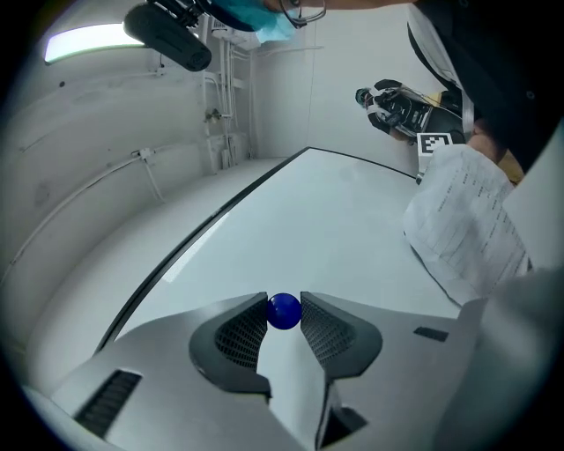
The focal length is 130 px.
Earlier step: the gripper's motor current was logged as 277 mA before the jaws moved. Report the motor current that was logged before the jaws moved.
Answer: 277 mA
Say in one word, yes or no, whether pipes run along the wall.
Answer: Yes
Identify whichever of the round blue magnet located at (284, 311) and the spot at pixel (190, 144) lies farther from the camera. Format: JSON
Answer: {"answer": "spot at pixel (190, 144)"}
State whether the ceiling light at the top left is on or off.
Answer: on
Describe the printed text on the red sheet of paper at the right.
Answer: The sheet of paper at the right is white, not red.
